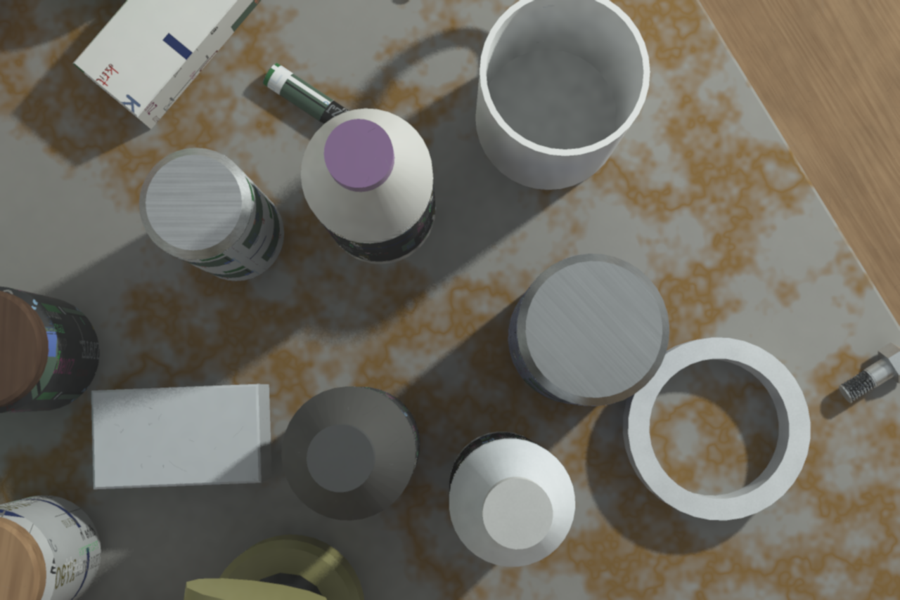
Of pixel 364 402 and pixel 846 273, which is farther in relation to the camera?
pixel 846 273

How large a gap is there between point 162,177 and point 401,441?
0.548 ft

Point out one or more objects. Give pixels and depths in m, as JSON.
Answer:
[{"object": "can", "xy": [210, 215], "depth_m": 0.642}]

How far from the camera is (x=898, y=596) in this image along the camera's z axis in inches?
30.02

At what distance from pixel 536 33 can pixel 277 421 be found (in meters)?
0.257

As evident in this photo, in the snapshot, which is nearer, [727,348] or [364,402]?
[364,402]

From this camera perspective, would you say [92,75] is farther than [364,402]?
Yes

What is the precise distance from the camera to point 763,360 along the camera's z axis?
0.747m

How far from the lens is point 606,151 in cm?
69.5

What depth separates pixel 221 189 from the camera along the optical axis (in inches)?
25.30

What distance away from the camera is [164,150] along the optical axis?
0.779m

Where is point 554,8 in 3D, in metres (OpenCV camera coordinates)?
(0.053, -0.147, 0.693)

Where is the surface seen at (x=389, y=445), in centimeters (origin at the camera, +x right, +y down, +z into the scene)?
(-2.8, 6.8, 64.1)

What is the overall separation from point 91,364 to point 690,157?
0.353m

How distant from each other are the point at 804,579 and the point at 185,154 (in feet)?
1.342

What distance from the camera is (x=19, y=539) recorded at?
65.3cm

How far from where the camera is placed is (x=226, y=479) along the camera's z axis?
72.2 centimetres

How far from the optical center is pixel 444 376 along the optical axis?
0.771 m
